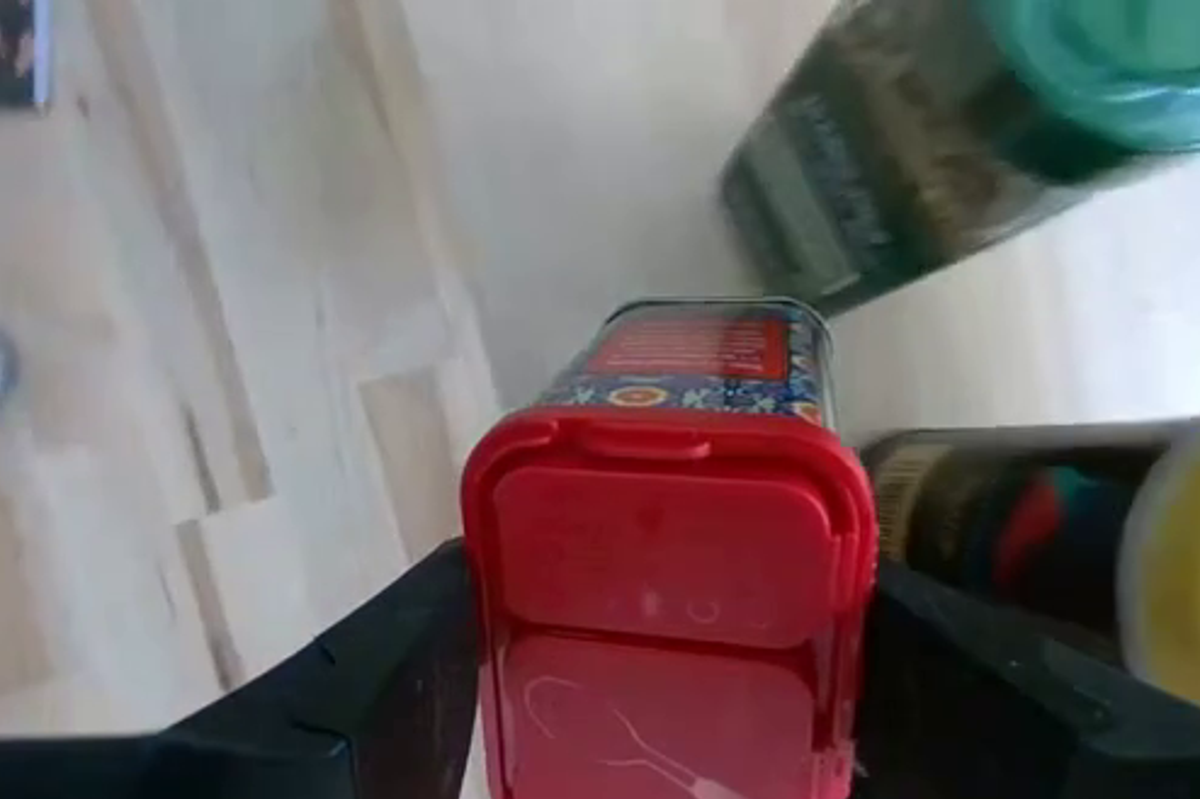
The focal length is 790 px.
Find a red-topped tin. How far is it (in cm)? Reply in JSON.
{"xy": [671, 618], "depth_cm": 8.6}
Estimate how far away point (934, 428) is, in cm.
19.3
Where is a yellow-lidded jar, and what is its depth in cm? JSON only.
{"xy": [1152, 584], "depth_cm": 9.1}
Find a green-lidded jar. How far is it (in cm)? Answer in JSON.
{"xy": [982, 122], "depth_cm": 9.4}
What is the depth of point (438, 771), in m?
0.081
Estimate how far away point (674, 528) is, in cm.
8.3
